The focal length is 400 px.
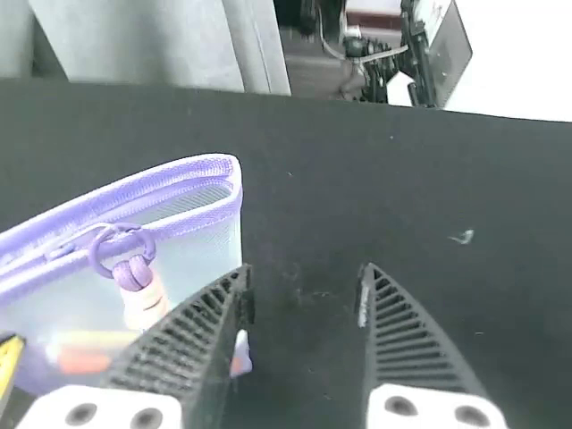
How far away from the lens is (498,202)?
39.5cm

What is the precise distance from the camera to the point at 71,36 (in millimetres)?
658

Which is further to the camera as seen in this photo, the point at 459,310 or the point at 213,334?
the point at 459,310

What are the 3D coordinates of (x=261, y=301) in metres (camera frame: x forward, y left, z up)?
(0.348, 0.017, -0.079)

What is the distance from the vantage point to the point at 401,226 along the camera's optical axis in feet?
1.253

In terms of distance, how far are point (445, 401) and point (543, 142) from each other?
0.444m

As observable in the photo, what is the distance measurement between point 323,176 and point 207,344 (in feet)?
1.076

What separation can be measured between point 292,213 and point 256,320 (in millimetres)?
108

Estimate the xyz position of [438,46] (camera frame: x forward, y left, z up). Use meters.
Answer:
(1.148, -0.444, 0.459)

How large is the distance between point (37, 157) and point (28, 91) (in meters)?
0.104

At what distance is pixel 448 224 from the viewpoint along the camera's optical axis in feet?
1.255

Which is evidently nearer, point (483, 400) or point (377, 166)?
point (483, 400)

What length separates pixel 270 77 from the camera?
84.3cm

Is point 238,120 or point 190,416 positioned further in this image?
point 238,120

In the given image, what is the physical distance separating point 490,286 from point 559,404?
0.099 m

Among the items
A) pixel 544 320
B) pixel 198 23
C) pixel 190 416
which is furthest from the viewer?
pixel 198 23

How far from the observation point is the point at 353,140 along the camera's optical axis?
0.432 m

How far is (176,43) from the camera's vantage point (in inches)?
27.30

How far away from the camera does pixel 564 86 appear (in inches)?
26.78

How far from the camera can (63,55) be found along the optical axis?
2.208 ft

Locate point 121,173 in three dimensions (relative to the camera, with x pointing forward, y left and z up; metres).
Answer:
(0.417, 0.163, 0.036)

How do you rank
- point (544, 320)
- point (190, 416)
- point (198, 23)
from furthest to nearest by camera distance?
1. point (198, 23)
2. point (544, 320)
3. point (190, 416)

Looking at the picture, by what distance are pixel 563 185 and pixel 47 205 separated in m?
0.510
